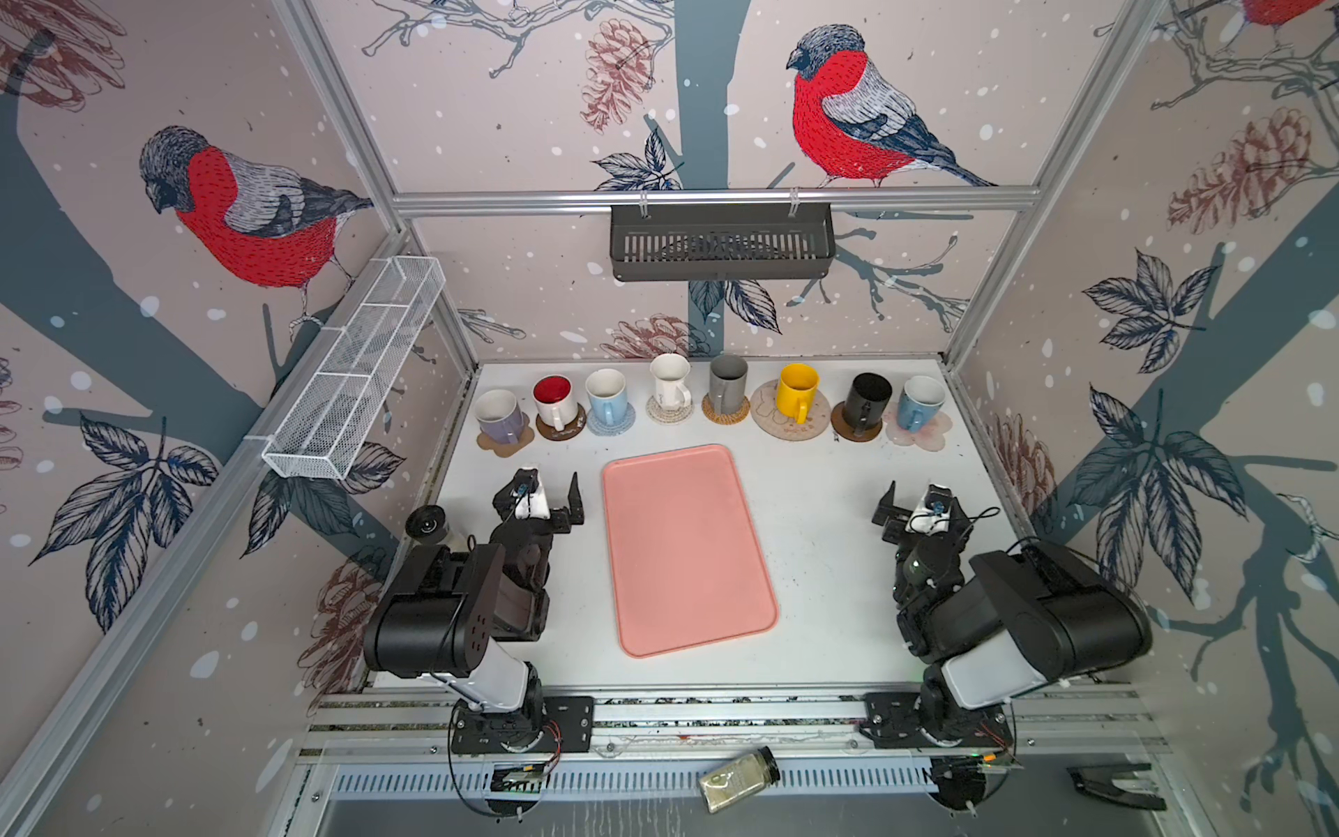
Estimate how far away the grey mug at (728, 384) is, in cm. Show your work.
Real size ≈ 13.0 cm
Opposite edges: (728, 353), (728, 414)
Apparent size = 414 - 353 = 61 px
Focal length ≈ 510 px
Depth = focal length · real size / apparent size = 510 · 13.0 / 61 = 108.7 cm
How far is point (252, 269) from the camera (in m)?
0.674
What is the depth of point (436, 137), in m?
0.867
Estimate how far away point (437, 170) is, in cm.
91.5
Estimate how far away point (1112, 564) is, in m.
0.798
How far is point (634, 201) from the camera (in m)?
0.922
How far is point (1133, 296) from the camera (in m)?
0.746
